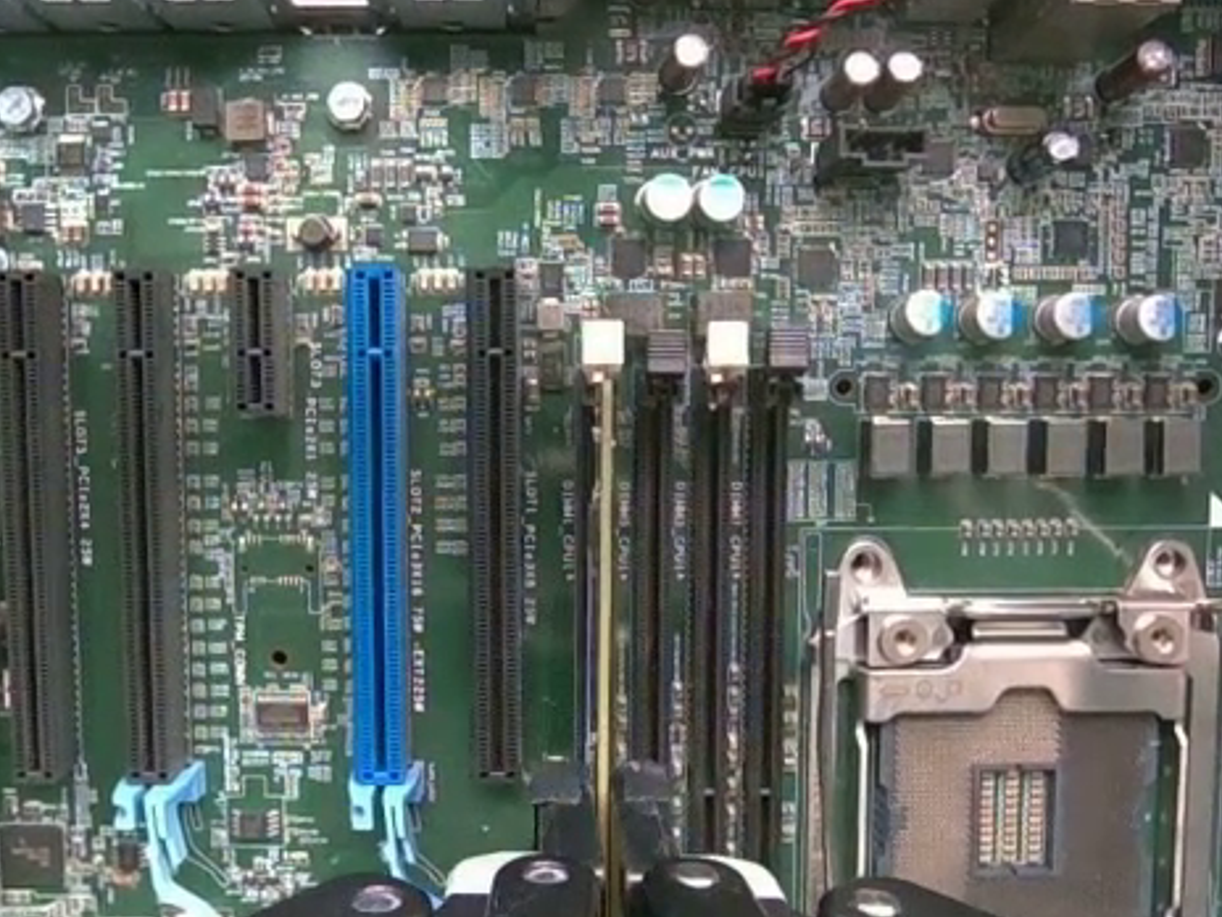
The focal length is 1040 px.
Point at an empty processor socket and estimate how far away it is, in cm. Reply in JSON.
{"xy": [1017, 789], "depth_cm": 19.3}
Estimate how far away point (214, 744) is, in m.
0.194
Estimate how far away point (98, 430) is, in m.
0.189
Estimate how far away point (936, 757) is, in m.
0.191
